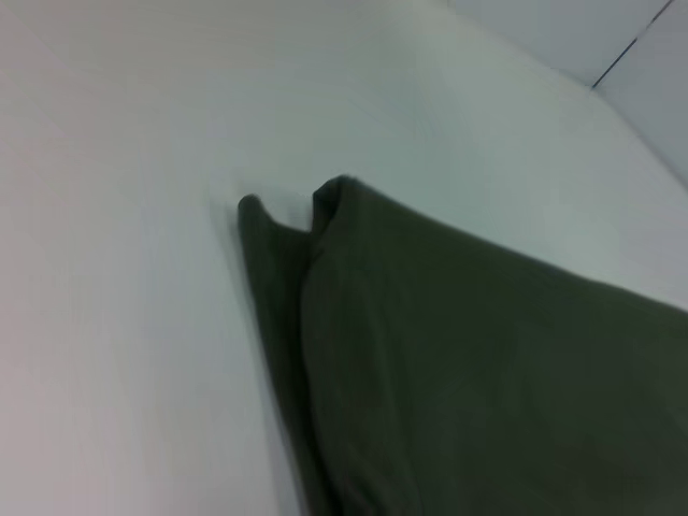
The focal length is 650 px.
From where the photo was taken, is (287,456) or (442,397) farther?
(442,397)

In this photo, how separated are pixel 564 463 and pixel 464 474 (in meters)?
0.078

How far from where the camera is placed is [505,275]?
0.462 meters

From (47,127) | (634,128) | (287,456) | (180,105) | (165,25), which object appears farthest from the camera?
(634,128)

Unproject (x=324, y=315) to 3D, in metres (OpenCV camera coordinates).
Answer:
(-0.006, 0.026, 0.320)

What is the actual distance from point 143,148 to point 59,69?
0.065 m

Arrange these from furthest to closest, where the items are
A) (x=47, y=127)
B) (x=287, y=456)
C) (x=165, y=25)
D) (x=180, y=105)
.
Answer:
(x=165, y=25) > (x=180, y=105) > (x=47, y=127) > (x=287, y=456)

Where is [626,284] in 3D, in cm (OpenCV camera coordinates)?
(25.9, 2.0, 59.3)

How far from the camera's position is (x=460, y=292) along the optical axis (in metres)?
0.410

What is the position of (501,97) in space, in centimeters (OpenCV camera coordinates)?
(20.4, -20.5, 81.8)

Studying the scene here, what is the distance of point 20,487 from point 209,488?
0.062 meters

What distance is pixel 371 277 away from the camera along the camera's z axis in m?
0.367

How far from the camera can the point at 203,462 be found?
240 mm

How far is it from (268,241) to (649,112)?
98.5cm

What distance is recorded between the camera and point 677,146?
1.059 metres

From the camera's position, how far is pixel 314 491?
0.253 m

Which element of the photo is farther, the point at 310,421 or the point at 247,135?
the point at 247,135

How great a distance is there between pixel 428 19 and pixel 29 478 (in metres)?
0.823

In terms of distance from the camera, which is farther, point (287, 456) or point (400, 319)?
point (400, 319)

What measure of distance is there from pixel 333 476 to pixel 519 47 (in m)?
0.992

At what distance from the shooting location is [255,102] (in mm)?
447

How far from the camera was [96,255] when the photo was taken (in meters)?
0.278

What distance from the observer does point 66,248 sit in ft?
0.891
